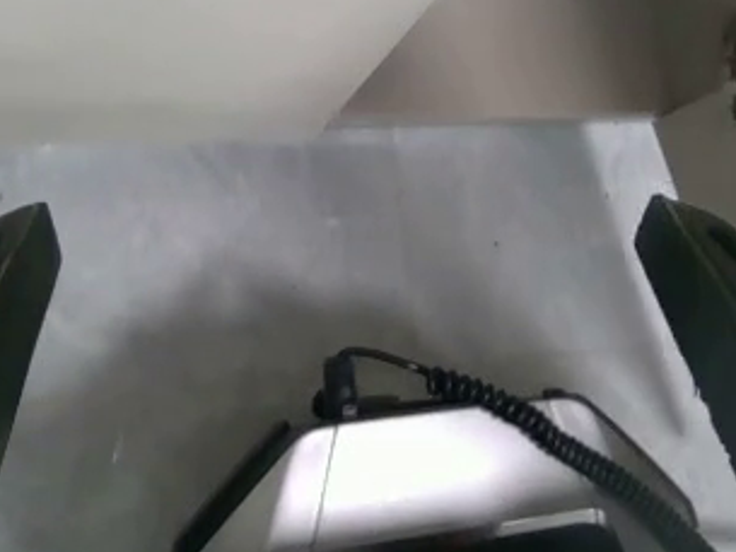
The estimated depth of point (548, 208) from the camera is 96.4 centimeters.
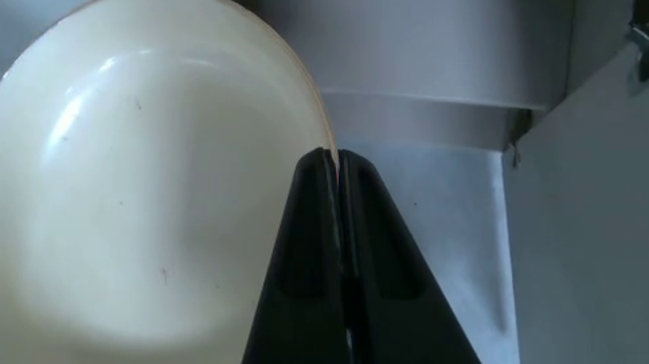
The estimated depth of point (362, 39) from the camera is 62.1 centimeters.
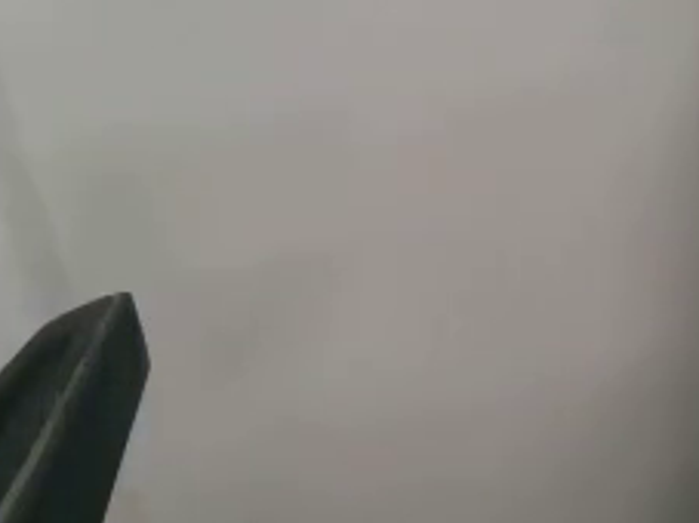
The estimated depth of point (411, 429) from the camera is 57.9 centimeters.
